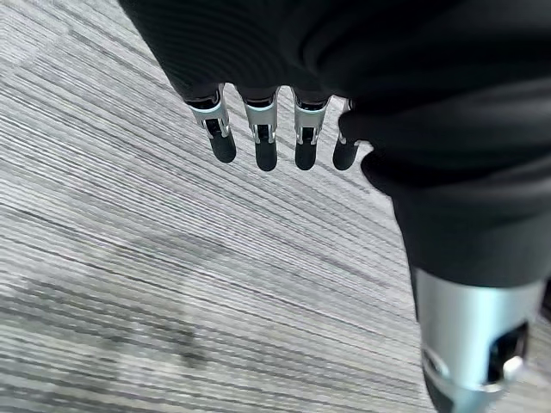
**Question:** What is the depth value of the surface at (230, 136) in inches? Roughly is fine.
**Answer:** About 6 inches.

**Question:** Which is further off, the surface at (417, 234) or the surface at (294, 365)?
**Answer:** The surface at (294, 365).

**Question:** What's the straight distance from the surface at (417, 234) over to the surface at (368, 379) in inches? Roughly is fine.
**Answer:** About 14 inches.

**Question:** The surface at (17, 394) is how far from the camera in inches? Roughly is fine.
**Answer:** About 7 inches.

